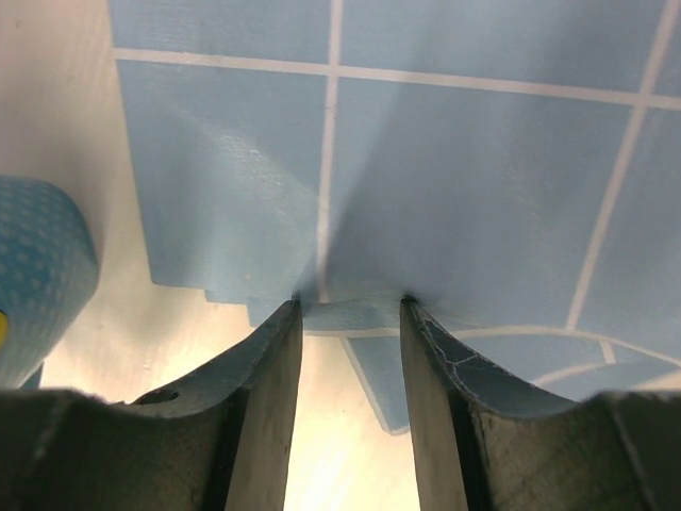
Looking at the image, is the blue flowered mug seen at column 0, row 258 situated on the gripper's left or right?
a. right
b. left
b. left
